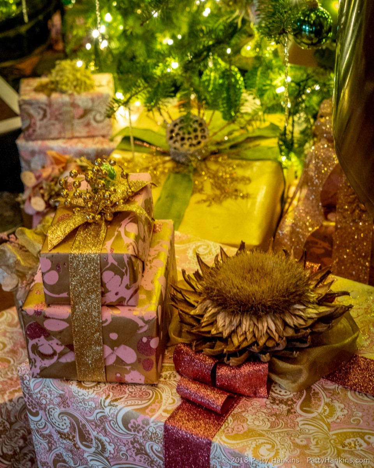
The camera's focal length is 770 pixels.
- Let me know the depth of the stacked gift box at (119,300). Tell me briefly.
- Depth: 76.7 cm.
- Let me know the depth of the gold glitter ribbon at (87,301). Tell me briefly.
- Depth: 76.0 cm.
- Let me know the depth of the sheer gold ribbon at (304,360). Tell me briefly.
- Depth: 76.1 cm.
